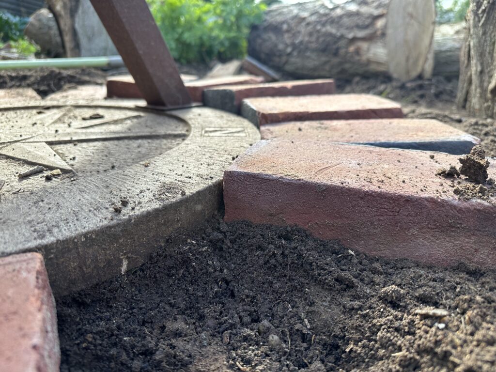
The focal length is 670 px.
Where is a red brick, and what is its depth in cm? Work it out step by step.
Position in the image: (377, 133)
Edges: (261, 127), (478, 139)
Size in pixels = sqrt((478 - 261)**2 + (139 - 127)**2) = 217 px
Real size ~ 20.0 cm
Distance = focal length * real size / size in pixels = 670 * 20.0 / 217 = 61.8 cm
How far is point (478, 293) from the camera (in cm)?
44.8
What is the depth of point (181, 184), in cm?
51.0
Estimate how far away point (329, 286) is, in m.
0.475
